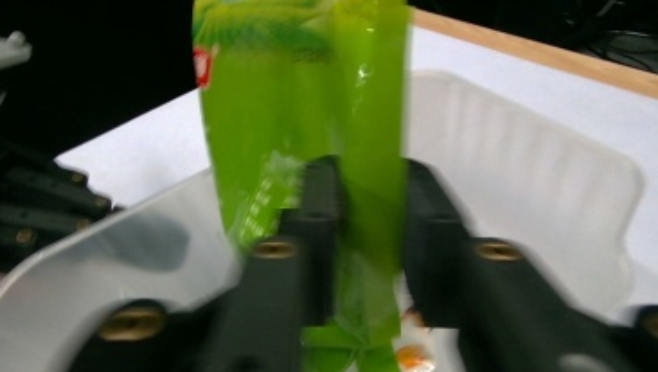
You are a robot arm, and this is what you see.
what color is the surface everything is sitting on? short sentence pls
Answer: The surface is white.
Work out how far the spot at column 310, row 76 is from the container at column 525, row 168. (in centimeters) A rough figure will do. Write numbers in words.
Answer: Fourteen centimetres
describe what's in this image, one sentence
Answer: A black gripper is in front of a green plastic package, with a whitish plastic tray or bin beneath it on a white surface.
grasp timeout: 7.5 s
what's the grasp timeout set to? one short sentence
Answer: The grasp timeout is 7.5 s.
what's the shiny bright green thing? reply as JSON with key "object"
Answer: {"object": "plastic package"}
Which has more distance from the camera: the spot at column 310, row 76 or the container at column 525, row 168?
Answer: The container
